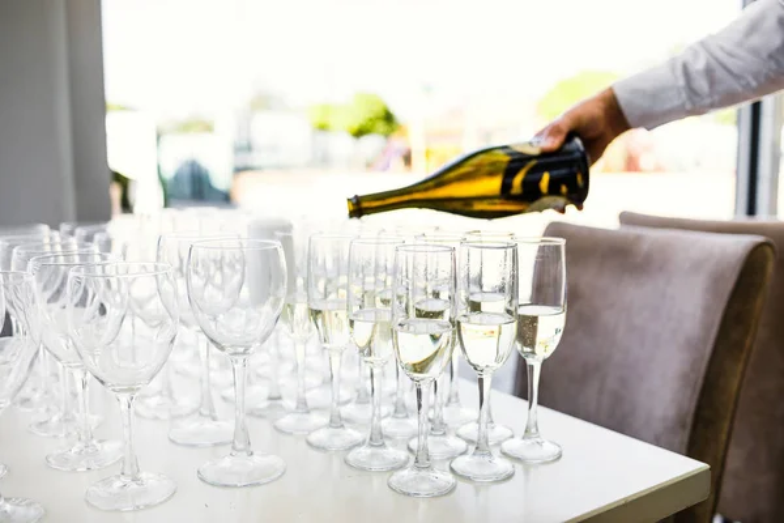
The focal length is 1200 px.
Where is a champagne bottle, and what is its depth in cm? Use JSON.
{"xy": [493, 183], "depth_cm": 135.0}
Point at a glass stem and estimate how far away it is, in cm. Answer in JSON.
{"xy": [239, 408], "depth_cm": 109.9}
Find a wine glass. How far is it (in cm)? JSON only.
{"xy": [422, 347], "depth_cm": 105.4}
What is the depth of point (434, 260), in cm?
106.7
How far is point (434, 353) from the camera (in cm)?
105.6
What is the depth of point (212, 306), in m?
1.074
